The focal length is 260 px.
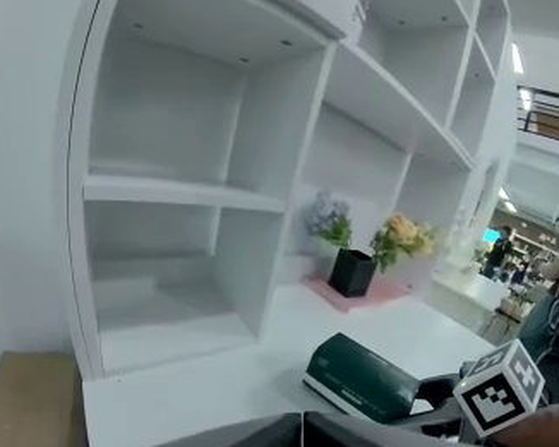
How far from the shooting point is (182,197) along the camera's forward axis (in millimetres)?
303

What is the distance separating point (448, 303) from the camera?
3.932 ft

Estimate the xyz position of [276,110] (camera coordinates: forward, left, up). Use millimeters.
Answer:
(432, 6, 187)

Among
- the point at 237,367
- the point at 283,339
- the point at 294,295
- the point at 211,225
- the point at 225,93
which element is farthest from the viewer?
the point at 294,295

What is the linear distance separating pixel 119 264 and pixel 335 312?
514 millimetres

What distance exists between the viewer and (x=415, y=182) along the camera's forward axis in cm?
93.3

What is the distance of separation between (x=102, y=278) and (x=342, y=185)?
676 millimetres

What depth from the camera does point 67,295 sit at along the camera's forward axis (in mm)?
245

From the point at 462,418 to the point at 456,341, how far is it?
52.1 cm

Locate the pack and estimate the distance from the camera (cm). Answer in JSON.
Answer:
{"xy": [360, 375], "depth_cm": 30.1}

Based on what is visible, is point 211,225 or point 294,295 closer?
point 211,225

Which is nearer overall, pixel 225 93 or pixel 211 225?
pixel 225 93

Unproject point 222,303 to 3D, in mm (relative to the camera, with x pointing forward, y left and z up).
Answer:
(520, 124, -165)

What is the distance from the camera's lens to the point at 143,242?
51.3 cm

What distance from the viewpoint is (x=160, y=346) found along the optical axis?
36.2cm

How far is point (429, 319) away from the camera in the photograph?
0.70 metres

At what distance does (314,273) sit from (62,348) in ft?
2.30

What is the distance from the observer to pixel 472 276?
155.0 cm
